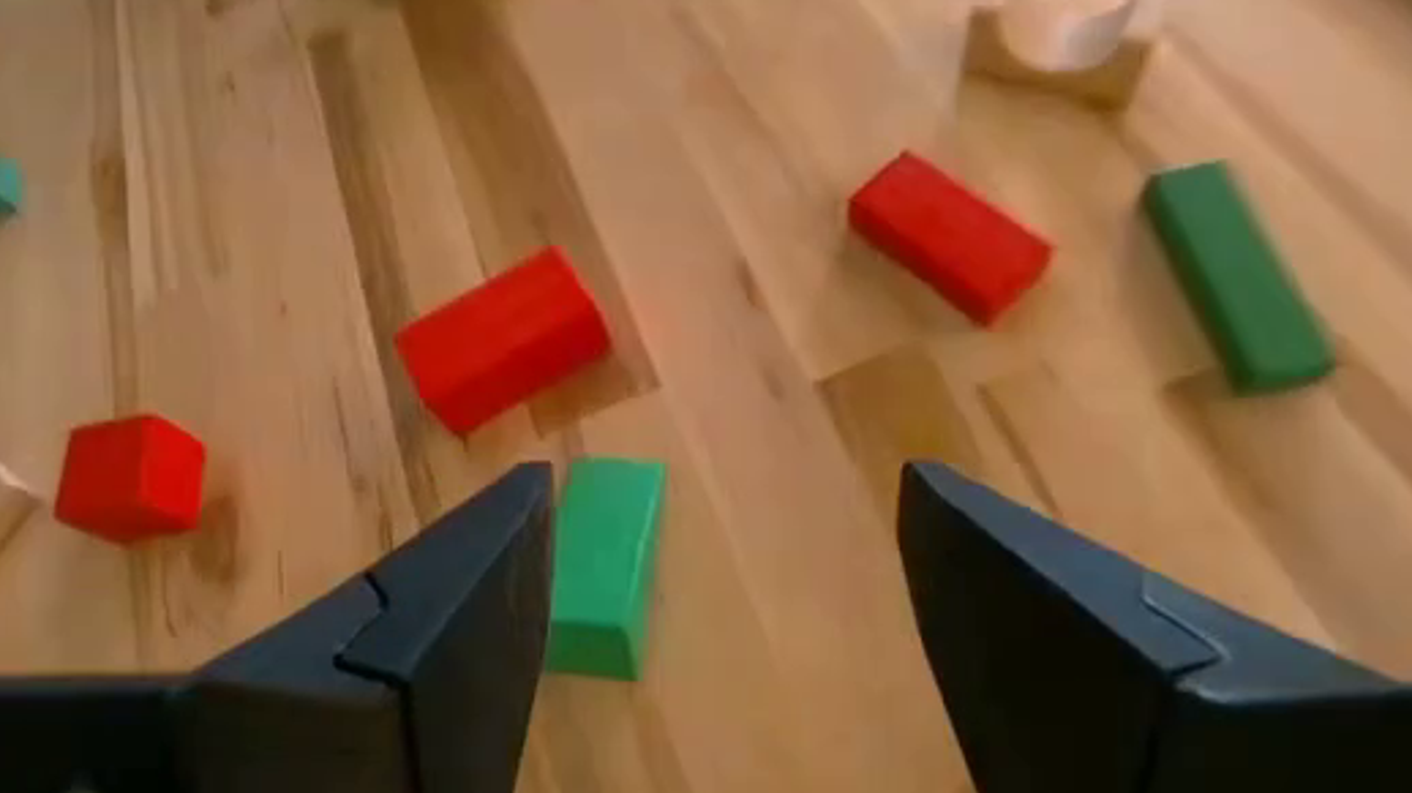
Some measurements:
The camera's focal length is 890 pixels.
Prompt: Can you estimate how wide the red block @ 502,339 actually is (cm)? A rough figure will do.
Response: 4 cm

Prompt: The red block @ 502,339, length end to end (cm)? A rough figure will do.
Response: 6 cm

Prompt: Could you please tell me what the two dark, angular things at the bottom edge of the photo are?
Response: They appear to be the fingers of a gripper.

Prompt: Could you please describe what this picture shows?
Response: A dark two-fingered gripper is held over a wooden surface scattered with colourful blocks, mostly red and green, with a pale rounded object on a tan piece near the top right.

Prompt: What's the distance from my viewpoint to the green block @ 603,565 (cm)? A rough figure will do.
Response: 25 cm

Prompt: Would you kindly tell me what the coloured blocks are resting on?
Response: The blocks are resting on a wooden surface.

